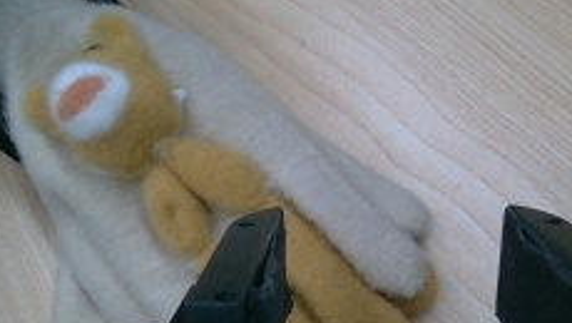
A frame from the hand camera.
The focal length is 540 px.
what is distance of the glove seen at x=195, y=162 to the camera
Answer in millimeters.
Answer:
Depth: 164 mm.
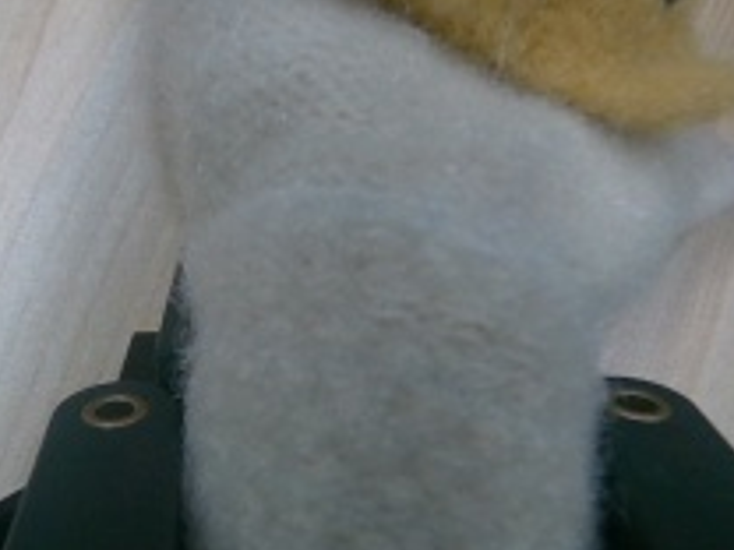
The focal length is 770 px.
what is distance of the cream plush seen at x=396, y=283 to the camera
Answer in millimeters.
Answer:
Depth: 70 mm.
